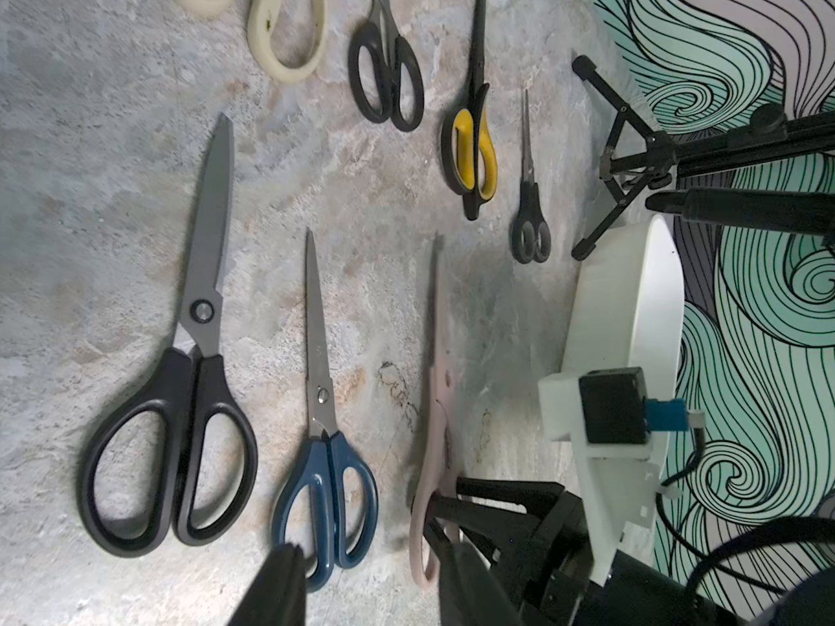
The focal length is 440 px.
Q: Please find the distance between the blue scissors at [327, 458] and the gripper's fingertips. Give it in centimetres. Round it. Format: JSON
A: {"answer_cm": 13}
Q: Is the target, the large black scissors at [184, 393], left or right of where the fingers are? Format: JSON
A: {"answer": "left"}
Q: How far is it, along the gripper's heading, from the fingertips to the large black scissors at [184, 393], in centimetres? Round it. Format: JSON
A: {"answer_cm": 8}
